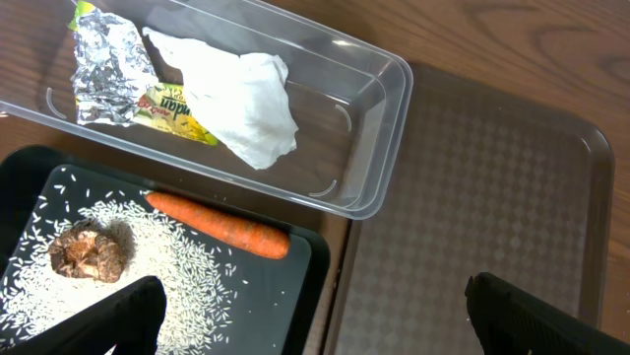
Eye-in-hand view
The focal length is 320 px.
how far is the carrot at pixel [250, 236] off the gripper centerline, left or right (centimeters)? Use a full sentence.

Lining my fingers up with the carrot at pixel [250, 236] takes a sideways move of 5.9 cm to the left.

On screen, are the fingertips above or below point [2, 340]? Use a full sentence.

In the image, the fingertips are above point [2, 340].

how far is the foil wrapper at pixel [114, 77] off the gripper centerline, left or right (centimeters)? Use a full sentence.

Lining my fingers up with the foil wrapper at pixel [114, 77] takes a sideways move of 18.0 cm to the left.

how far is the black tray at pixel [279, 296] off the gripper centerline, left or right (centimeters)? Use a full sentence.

Lining my fingers up with the black tray at pixel [279, 296] takes a sideways move of 3.6 cm to the left.

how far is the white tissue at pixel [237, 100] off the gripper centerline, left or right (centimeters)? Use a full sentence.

Lining my fingers up with the white tissue at pixel [237, 100] takes a sideways move of 7.2 cm to the left.

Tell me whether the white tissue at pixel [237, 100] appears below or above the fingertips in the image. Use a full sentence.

The white tissue at pixel [237, 100] appears above the fingertips in the image.

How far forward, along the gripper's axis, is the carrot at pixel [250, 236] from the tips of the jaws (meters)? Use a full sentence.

The remaining forward travel before the fingers are even with the carrot at pixel [250, 236] is 0.161 m.

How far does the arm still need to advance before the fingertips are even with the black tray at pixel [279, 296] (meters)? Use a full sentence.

The forward offset of the black tray at pixel [279, 296] from the gripper's fingertips along the tool axis is 0.154 m.

